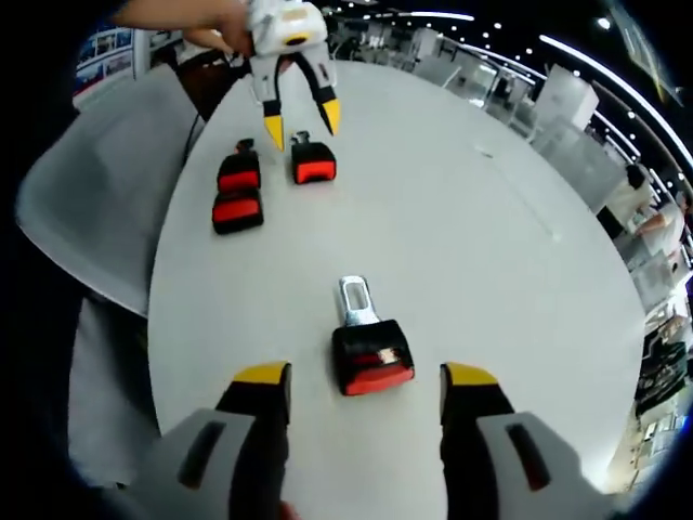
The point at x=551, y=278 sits 0.25 m from the camera.
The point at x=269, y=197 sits 0.24 m from the camera.
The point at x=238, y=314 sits 0.16 m from the camera.
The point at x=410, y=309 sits 0.19 m from the camera.
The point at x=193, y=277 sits 0.17 m from the camera.
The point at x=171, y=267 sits 0.17 m from the camera.
